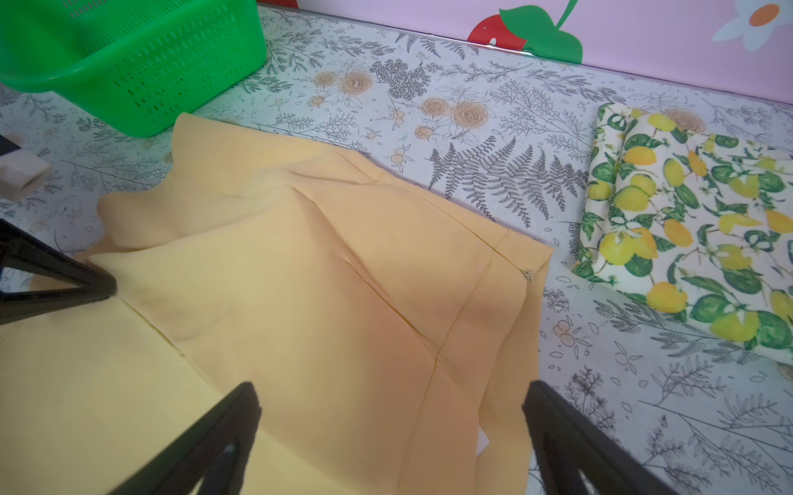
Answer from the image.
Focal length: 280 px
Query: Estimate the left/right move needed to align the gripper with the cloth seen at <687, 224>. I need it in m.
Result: right by 0.229 m
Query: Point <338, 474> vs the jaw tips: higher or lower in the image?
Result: lower
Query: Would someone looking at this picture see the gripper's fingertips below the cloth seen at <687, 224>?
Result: yes
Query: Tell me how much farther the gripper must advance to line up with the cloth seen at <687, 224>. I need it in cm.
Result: approximately 13.9 cm
